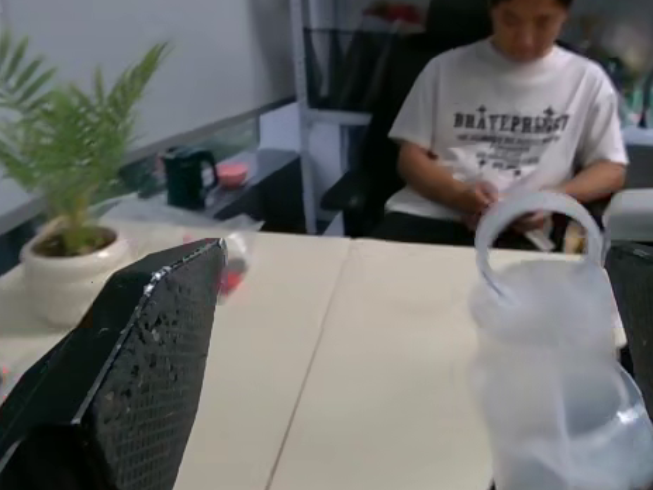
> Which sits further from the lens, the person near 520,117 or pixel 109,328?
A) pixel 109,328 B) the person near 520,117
B) the person near 520,117
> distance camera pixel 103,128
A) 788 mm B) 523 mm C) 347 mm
B) 523 mm
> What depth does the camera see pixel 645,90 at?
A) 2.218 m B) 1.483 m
B) 1.483 m
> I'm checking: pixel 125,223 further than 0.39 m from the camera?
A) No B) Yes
B) Yes
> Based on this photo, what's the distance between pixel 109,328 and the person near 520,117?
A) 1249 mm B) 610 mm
A) 1249 mm
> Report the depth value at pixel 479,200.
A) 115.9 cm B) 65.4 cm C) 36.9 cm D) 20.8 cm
A) 115.9 cm
